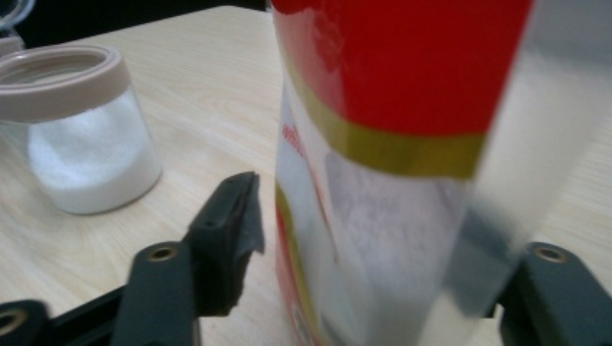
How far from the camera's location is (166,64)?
0.443 metres

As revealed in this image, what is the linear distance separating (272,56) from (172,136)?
0.220 meters

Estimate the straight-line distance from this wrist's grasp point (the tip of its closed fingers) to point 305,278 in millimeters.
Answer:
33

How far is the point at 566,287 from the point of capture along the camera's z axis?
2.29 inches

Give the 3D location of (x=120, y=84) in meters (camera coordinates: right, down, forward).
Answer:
(-0.112, -0.054, 0.189)

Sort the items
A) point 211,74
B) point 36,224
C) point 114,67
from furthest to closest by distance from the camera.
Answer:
point 211,74, point 36,224, point 114,67

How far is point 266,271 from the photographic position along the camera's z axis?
18.2cm

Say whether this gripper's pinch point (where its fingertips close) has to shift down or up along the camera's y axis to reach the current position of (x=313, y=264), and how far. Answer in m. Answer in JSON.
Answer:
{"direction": "down", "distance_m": 0.024}

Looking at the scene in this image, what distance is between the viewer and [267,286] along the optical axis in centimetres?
17.5

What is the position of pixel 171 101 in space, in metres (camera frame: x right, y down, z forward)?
(-0.153, -0.081, 0.355)

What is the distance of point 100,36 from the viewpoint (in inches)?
21.68

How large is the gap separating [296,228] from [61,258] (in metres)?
0.171

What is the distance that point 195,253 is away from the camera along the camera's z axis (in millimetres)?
71

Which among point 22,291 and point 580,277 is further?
point 22,291

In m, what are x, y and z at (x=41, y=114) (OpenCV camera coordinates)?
(-0.140, -0.031, 0.165)

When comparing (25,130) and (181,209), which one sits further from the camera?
(181,209)

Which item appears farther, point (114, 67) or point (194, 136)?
point (194, 136)

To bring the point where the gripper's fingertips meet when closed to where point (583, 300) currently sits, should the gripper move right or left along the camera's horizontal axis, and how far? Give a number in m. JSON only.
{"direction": "right", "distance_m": 0.040}

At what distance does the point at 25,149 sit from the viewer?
0.612 feet

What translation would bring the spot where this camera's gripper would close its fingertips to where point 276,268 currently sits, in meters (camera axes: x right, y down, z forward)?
(-0.025, 0.048, 0.065)

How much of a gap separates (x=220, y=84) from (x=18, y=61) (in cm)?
20.8

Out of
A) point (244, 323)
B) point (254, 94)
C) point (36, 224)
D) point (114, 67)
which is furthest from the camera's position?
point (254, 94)

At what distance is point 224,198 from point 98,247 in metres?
0.162

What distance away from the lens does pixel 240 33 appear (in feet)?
1.797

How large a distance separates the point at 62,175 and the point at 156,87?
220mm

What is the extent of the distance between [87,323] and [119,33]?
63.8 cm

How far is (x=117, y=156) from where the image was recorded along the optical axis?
0.203 meters
